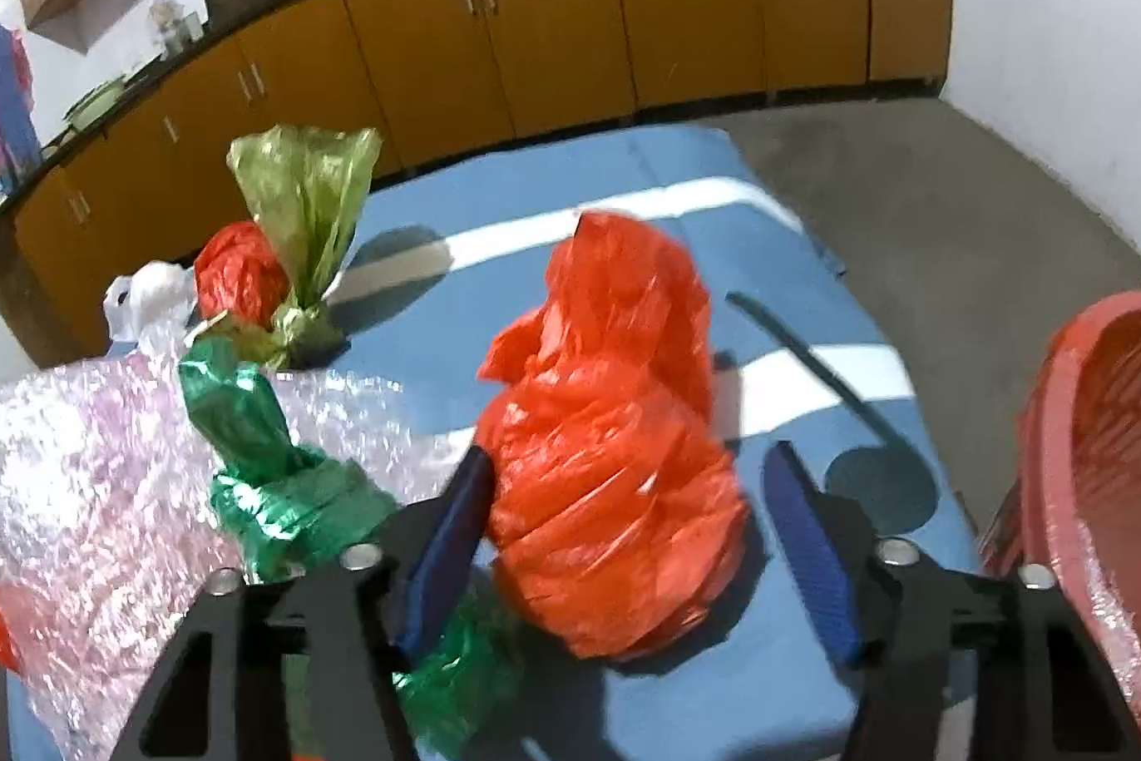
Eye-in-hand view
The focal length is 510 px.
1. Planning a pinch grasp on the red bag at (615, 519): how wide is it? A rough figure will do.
It measures about 0.05 metres.
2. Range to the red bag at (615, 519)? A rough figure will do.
I'd say 0.10 metres.
